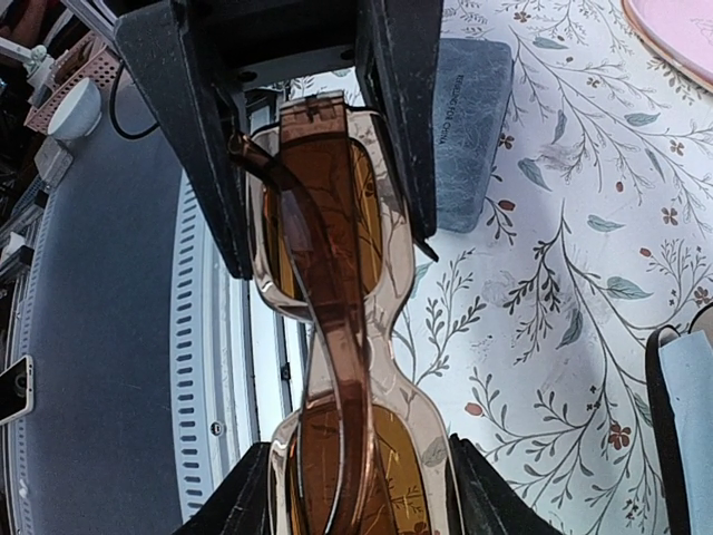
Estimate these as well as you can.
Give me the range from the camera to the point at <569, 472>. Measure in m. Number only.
0.171
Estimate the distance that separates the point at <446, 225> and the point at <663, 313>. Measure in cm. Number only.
15.3
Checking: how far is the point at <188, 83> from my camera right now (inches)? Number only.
3.1
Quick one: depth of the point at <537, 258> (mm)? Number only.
221
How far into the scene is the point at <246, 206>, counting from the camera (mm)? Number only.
97
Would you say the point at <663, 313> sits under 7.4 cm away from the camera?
nope
